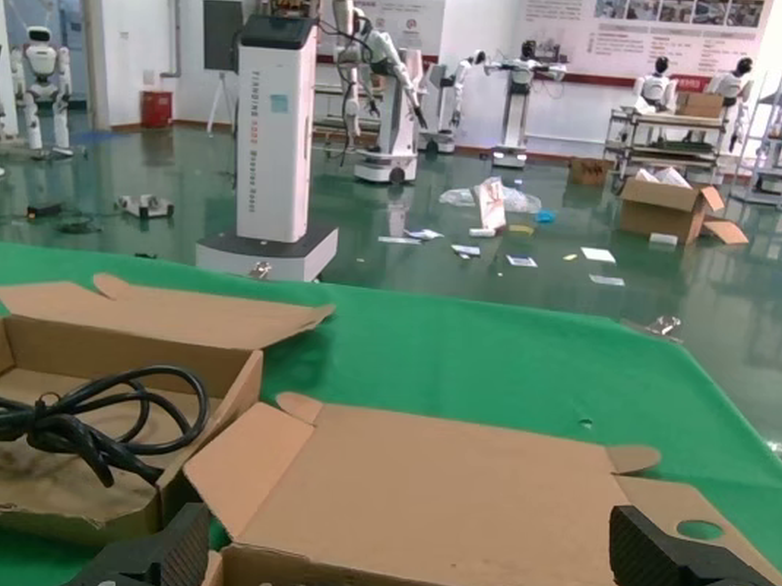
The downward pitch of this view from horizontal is 21°.
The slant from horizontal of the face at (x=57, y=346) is 84°.
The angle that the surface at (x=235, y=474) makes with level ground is 31°.
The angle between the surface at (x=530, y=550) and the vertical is 77°.
